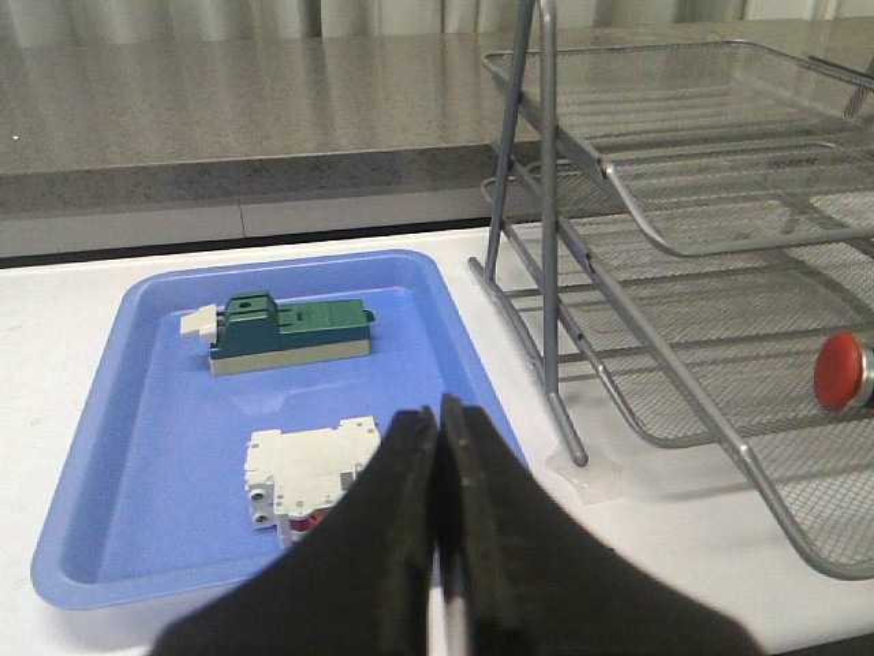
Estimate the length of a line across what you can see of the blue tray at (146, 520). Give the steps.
Physical size ≈ 29.0 cm
Edges: (56, 490), (456, 314)
Apparent size = √((456 − 56)² + (490 − 314)²) = 437 px
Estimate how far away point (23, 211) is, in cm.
64.2
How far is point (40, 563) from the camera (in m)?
0.34
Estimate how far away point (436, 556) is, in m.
0.11
